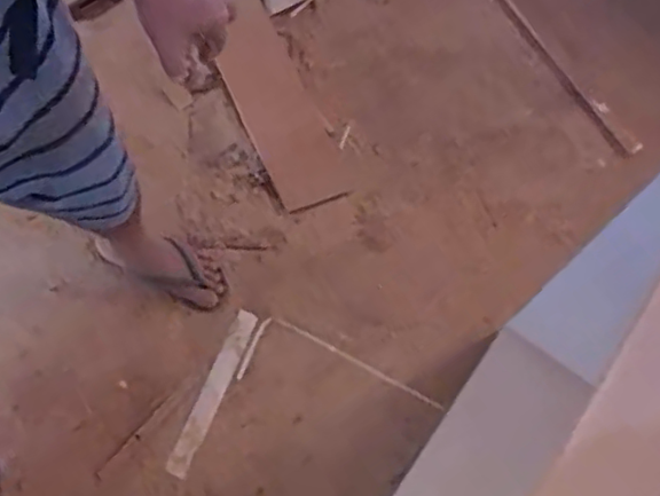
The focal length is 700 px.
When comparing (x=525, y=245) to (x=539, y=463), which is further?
(x=525, y=245)

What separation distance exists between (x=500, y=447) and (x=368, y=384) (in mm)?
262

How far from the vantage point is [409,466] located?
1291 millimetres

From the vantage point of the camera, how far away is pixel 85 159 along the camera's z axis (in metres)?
0.794

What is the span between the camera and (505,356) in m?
1.341

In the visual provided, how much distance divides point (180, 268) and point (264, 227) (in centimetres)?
19.5

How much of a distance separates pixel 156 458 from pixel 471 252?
729mm

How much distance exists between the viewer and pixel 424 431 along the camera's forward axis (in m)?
1.310

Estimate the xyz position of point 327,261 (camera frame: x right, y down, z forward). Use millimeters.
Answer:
(-6, 27, 1375)

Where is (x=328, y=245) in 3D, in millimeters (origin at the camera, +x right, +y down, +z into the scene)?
(-4, -5, 1389)

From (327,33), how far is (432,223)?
0.510m

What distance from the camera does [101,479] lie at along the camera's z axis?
1153 millimetres

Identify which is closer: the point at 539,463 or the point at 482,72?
the point at 539,463

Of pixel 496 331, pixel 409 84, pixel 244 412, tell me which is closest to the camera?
pixel 244 412

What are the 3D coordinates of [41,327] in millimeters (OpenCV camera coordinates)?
(-514, 141, 1229)

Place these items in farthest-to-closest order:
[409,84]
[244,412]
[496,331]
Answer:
[409,84] > [496,331] > [244,412]

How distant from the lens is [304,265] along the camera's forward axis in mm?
1362

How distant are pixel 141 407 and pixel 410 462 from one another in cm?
50.1

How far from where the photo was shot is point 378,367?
1.309 metres

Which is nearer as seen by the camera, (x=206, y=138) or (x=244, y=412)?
(x=244, y=412)

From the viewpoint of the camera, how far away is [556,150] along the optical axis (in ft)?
5.101

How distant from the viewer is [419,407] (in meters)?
1.313

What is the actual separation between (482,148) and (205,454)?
0.858 meters
